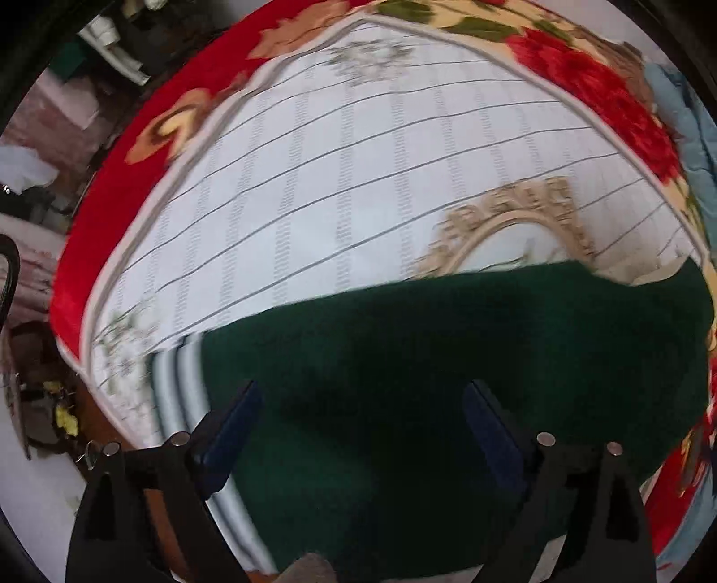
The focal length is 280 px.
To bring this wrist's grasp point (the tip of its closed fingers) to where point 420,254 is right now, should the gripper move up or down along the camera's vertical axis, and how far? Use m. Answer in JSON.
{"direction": "up", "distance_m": 0.073}

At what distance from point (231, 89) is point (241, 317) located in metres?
0.330

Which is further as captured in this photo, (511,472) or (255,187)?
(255,187)

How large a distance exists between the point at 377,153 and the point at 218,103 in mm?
254

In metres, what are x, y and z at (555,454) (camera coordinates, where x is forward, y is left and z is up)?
(0.057, -0.058, -0.044)

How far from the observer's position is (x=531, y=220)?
0.205 m

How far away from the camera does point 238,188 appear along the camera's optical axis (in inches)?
9.29

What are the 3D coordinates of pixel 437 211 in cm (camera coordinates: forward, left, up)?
(21.3, -6.4, 7.6)

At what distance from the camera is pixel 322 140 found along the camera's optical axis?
23.6 cm

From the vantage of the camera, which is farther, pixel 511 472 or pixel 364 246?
pixel 364 246

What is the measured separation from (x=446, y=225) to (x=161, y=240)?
286mm

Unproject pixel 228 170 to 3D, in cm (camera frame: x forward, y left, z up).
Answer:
(24.2, 13.7, 14.0)

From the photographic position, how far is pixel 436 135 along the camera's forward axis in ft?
0.737

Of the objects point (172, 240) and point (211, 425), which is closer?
point (211, 425)

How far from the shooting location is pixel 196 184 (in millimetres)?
245

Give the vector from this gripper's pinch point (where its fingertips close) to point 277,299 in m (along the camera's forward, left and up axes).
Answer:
(0.081, 0.064, 0.039)

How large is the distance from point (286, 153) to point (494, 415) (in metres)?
0.271

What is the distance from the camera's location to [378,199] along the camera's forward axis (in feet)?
0.718

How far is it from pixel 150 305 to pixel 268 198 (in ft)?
0.542

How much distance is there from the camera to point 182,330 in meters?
0.219

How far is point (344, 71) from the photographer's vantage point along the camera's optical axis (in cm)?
25.4

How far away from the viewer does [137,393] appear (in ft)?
0.714

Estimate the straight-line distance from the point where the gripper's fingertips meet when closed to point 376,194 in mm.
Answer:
156

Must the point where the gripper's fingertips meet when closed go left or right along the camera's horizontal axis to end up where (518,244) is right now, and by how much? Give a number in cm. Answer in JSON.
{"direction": "right", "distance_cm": 13.4}

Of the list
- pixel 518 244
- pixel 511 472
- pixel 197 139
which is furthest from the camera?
pixel 197 139

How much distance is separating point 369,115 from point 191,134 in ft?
0.770

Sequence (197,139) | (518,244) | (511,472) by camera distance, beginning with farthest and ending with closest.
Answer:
(197,139)
(518,244)
(511,472)
